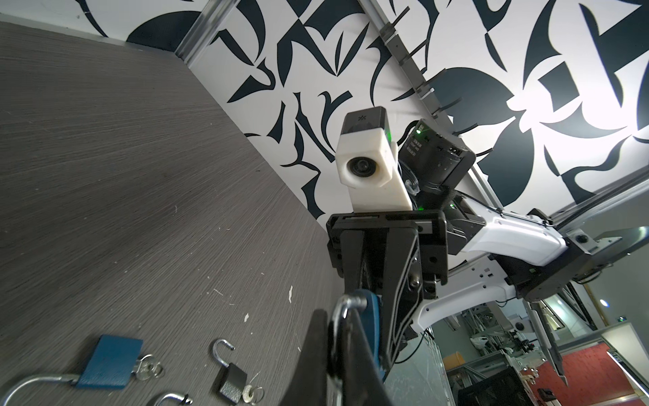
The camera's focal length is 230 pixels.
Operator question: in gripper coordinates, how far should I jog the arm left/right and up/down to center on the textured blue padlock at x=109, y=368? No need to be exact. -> 20 cm left / 13 cm down.
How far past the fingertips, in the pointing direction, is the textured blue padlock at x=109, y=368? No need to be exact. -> Around 6 cm.
